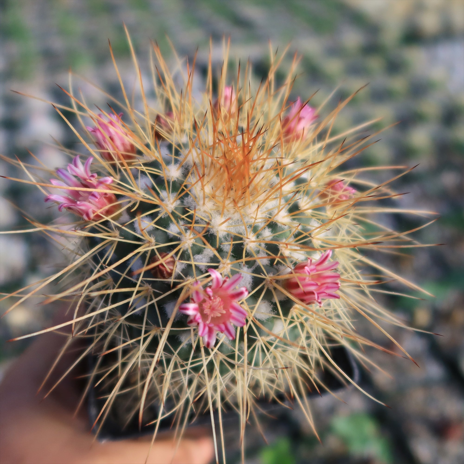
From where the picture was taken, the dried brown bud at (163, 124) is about 14.3 centimetres away.
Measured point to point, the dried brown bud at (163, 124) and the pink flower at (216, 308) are 5.8 centimetres apart.
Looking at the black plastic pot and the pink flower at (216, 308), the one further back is the black plastic pot.
